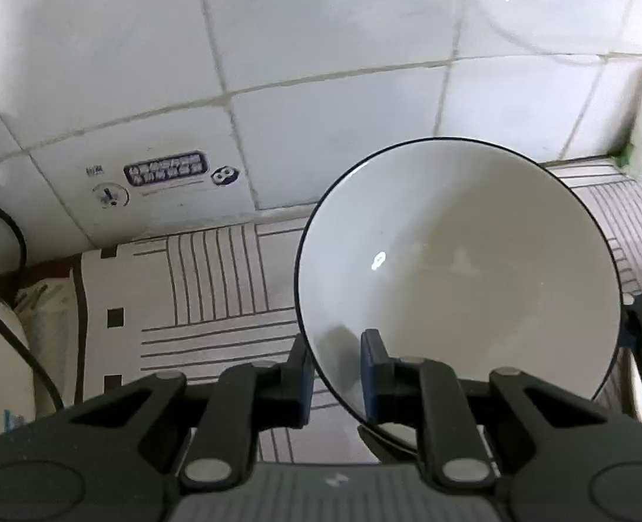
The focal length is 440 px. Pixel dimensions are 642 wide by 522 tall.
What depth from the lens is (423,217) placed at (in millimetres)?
171

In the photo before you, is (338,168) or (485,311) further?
(338,168)

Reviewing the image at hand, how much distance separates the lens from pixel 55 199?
0.295 m

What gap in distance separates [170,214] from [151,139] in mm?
80

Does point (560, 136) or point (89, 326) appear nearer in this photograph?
point (89, 326)

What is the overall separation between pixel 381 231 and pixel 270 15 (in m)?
0.145

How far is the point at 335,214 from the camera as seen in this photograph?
0.524ft

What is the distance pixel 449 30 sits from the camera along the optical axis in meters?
0.244

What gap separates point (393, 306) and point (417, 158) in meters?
0.059

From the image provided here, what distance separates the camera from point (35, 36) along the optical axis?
0.186 m

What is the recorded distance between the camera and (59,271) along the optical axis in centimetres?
33.8

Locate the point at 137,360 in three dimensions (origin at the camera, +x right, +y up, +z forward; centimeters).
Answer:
(-13.4, -7.3, 29.5)

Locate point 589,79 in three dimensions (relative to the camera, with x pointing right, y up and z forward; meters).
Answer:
(0.225, 0.150, 0.294)

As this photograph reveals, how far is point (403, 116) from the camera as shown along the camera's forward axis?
0.304 meters

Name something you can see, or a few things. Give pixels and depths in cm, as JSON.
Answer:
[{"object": "white bowl", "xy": [453, 272], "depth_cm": 17.2}, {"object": "striped mat", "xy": [212, 290], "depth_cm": 32.3}, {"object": "tiled wall", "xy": [330, 25], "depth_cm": 23.0}]

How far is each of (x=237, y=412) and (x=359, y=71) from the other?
0.792 feet

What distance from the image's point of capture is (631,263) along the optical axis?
1.049ft

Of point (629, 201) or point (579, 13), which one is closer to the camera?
point (579, 13)
